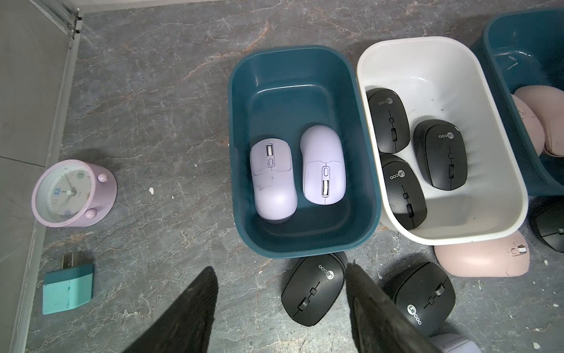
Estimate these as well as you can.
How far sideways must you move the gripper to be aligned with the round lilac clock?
11.1 inches to the left
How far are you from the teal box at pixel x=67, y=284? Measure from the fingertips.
12.2 inches
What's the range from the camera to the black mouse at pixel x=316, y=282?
9.2 inches
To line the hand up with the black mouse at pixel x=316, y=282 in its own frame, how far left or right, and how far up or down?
1.6 inches to the right / 5.1 inches down
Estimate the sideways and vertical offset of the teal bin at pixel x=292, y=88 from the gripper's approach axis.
0.7 inches to the right / 2.0 inches up
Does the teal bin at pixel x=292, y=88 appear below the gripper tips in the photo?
no
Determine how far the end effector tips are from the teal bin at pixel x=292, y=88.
11.1 inches
